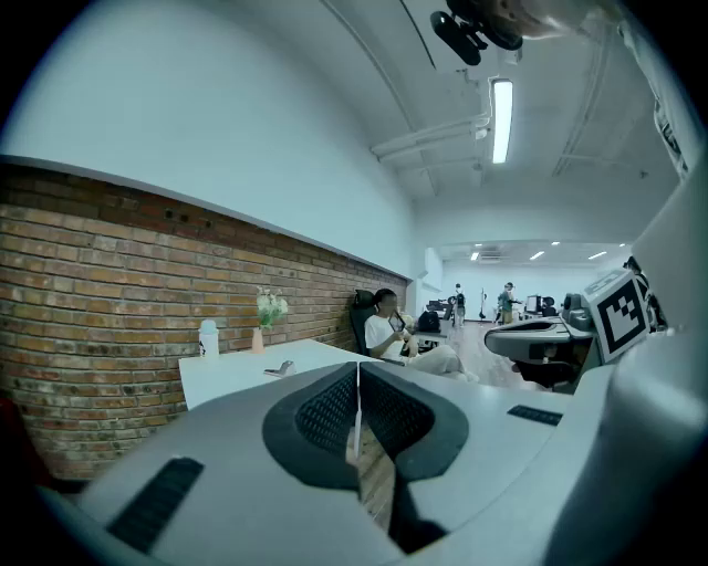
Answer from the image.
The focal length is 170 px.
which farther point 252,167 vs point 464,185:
Point 464,185.
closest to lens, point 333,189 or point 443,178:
Point 333,189.
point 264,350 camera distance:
0.80 m.
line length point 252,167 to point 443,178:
3.00 m.
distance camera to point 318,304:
1.22 m.
